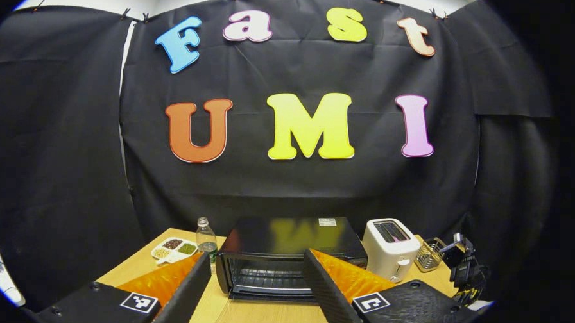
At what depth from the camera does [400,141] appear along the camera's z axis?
728 millimetres

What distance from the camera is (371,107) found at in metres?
0.737

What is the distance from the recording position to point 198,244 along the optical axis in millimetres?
464

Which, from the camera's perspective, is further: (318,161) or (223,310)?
(318,161)

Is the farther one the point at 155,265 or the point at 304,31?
the point at 304,31

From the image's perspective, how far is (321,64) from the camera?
727mm

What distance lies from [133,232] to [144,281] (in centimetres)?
94.4

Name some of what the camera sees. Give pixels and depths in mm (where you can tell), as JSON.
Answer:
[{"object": "black electric oven", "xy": [294, 252], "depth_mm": 369}, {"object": "divided snack dish", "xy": [172, 248], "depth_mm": 541}, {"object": "water bottle", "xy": [204, 238]}, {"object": "white toaster", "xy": [391, 246], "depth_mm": 408}]

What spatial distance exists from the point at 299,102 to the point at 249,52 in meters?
0.314

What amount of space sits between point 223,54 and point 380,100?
0.668m

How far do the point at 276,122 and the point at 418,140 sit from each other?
1.931ft

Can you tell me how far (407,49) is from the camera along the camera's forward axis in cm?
64.8

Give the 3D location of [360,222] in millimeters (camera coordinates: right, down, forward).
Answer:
(302, 276, 760)

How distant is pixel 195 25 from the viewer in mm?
666

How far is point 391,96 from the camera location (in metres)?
0.722

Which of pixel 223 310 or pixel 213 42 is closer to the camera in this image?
pixel 223 310

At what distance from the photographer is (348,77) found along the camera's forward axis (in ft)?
2.406

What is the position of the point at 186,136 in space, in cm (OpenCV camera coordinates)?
(-39.7, -11.7, 73.4)
